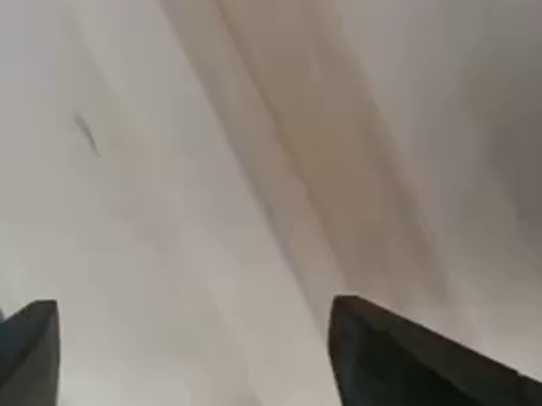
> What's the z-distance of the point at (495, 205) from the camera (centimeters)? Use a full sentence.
Along the camera's viewing axis, the point at (495, 205) is 12.0 cm out.
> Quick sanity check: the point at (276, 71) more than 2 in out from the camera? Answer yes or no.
yes
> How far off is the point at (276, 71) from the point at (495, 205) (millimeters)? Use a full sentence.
The estimated distance from the point at (276, 71) to the point at (495, 205) is 45 mm.
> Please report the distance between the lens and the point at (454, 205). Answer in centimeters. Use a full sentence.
Relative to the camera, the point at (454, 205) sits at a depth of 12.2 cm.
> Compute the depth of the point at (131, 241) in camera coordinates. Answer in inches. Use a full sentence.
The estimated depth of the point at (131, 241) from the camera is 5.4 in.
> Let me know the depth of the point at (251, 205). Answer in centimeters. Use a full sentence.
The range from the camera to the point at (251, 205) is 12.9 cm.
